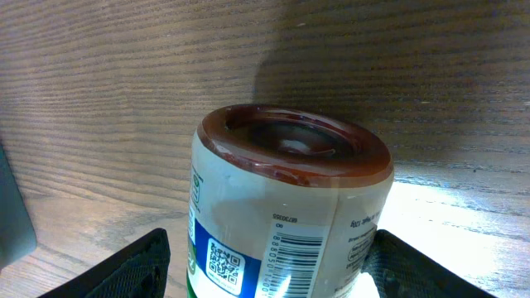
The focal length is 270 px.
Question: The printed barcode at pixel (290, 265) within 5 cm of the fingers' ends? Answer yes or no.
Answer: Yes

